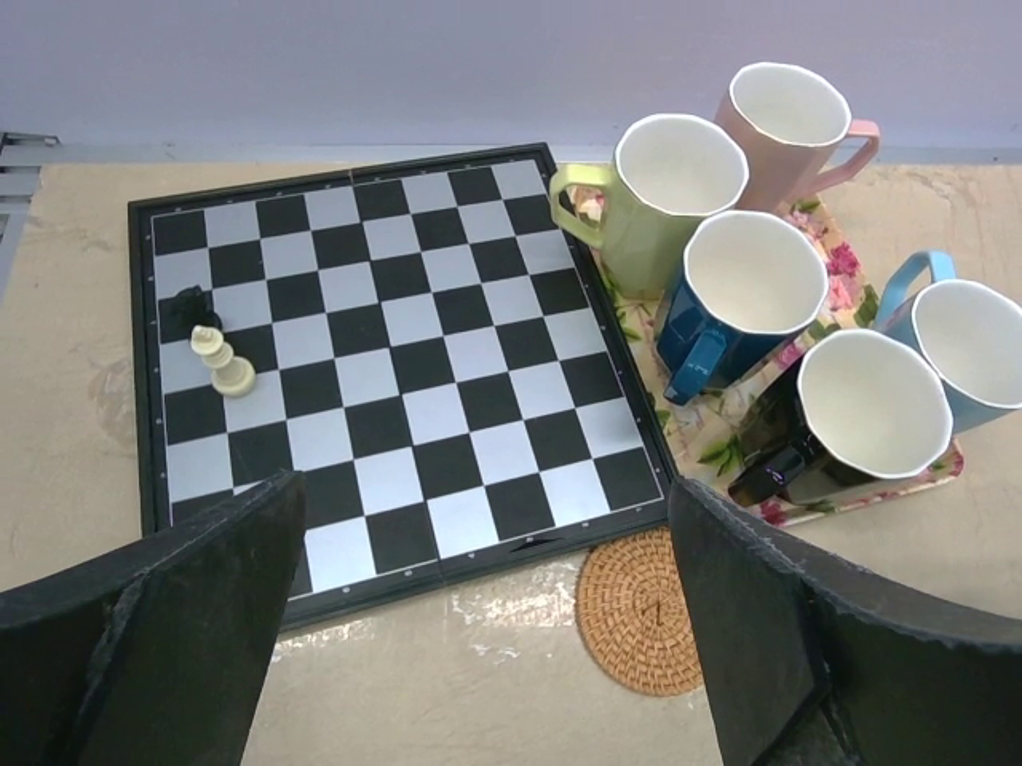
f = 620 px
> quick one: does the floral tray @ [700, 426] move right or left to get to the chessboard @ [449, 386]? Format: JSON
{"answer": "left"}
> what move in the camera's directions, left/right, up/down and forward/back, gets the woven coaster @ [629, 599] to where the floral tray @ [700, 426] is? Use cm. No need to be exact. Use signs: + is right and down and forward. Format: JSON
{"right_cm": 6, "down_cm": -10, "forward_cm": 5}
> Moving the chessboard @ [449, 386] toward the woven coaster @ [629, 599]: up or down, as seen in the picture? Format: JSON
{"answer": "down"}
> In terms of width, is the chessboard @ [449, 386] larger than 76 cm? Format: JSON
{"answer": false}
